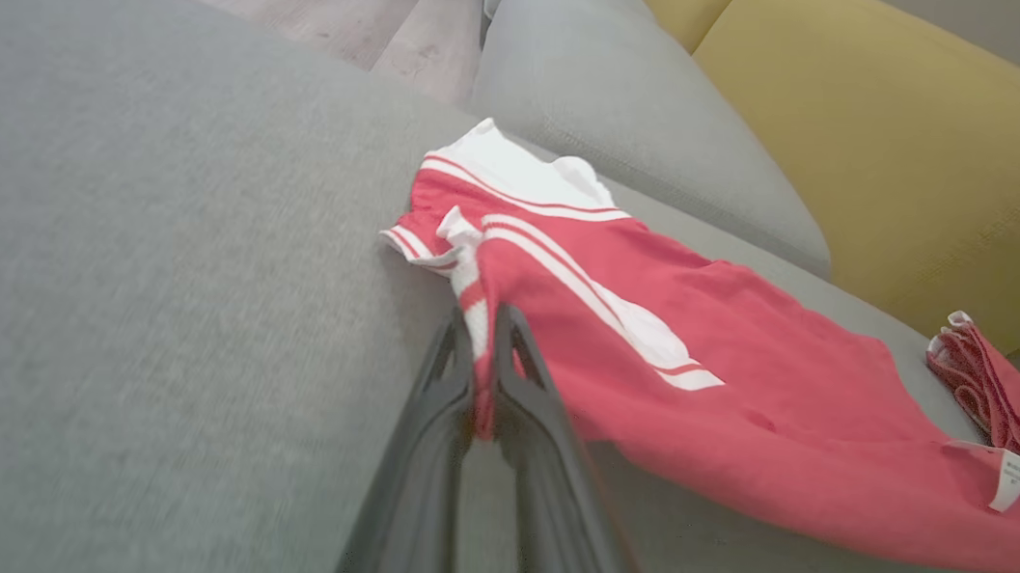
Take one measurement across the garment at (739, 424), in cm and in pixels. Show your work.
Real size ≈ 33.5 cm
Edge pixels: (401, 218), (980, 571)
Apparent size = sqrt((980 - 401)^2 + (571 - 218)^2) = 678 px
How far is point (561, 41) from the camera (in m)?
0.79
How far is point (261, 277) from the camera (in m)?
0.20
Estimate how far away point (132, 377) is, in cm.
15.4
